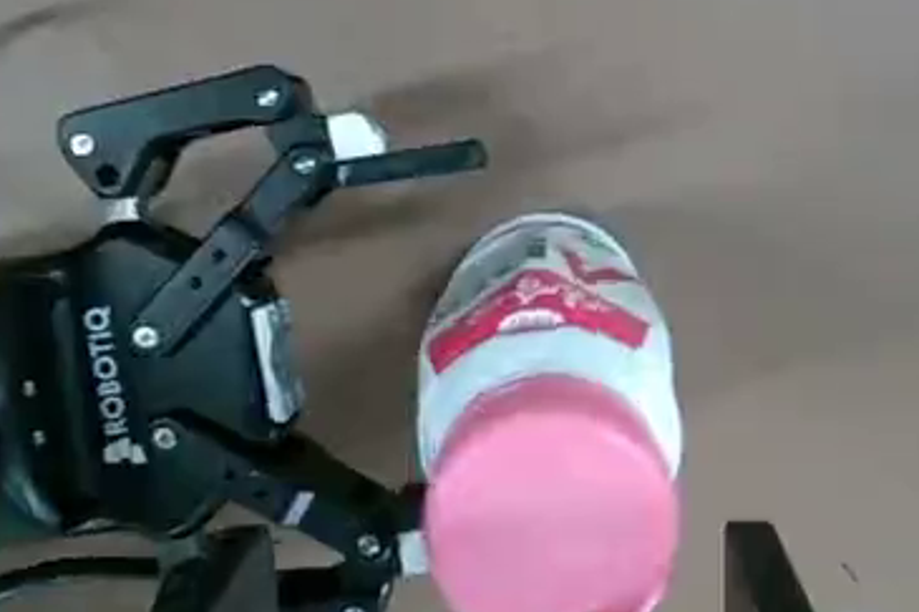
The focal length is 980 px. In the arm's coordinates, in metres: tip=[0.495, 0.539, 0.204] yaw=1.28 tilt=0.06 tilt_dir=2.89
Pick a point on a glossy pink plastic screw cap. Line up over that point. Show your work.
Glossy pink plastic screw cap: at (557, 517)
Spot straight below the gripper: (506, 547)
Gap right in the picture ≈ 0.008 m
Gap up in the picture ≈ 0.010 m
Picture right, in the arm's axes = (cos(yaw), sin(yaw)) = (cos(1.28), sin(1.28)) = (0.287, 0.958)
Picture up, in the arm's axes = (-sin(yaw), cos(yaw)) = (-0.958, 0.287)
Move = gap right * picture right + gap up * picture up = 0.008 * (0.287, 0.958) + 0.010 * (-0.958, 0.287) = (-0.007, 0.011) m
New position = tip + move = (0.495, 0.539) + (-0.007, 0.011) = (0.488, 0.550) m
Length of the move = sqrt((-0.007)^2 + 0.011^2) = 0.013 m
Already lined up (within 0.02 m)? 0.013 < 0.02, so yes
